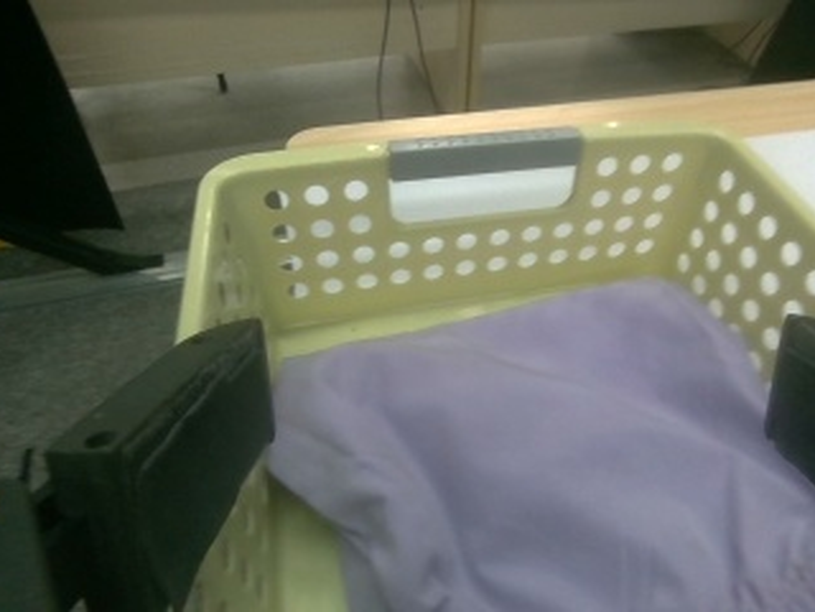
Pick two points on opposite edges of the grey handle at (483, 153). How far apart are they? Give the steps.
Real size ~ 7.7 cm
Edges: (392, 161), (582, 145)
Size in pixels = sqrt((582 - 392)**2 + (161 - 145)**2) = 191 px
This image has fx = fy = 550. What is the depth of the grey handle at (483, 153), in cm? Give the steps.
Distance = focal length * real size / size in pixels = 550 * 7.7 / 191 = 22.2 cm
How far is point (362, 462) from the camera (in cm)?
17.3
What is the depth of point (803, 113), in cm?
45.9
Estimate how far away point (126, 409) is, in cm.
6.6
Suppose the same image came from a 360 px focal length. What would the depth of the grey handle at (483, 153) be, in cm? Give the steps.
Distance = focal length * real size / size in pixels = 360 * 7.7 / 191 = 14.5 cm
